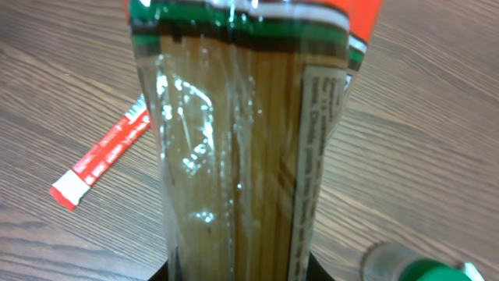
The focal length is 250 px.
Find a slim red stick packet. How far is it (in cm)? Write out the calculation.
Position in the image: (70, 187)
Endpoints: (96, 144), (113, 161)
Size in pixels = √((113 - 96)² + (161 - 144)²) = 24 px
Physical size ≈ 2.8 cm
Distance from the camera = focal length · physical size / size in pixels = 250 · 2.8 / 24 = 29.2 cm
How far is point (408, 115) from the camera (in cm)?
32.7
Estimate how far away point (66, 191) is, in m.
0.272
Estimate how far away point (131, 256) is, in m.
0.275
